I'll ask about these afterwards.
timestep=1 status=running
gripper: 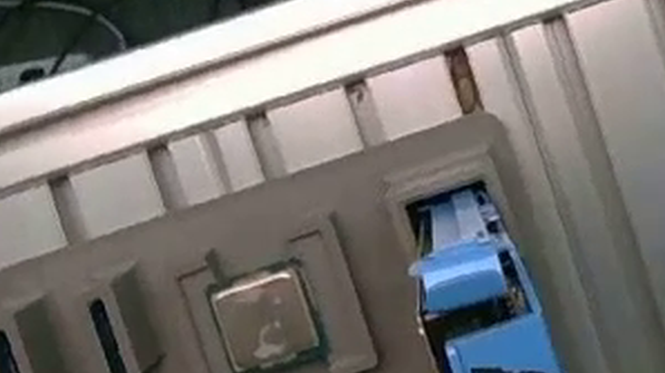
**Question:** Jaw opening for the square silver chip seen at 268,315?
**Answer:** 34 millimeters

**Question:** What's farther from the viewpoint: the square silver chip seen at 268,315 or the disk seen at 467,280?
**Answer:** the square silver chip

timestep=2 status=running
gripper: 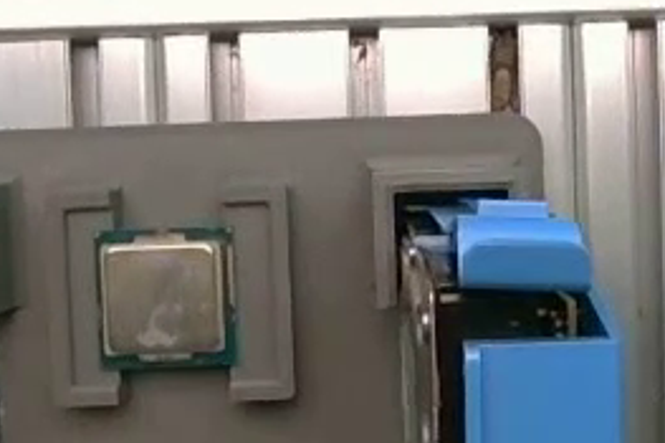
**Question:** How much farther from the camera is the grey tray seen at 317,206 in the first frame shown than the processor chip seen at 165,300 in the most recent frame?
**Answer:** 63 millimeters

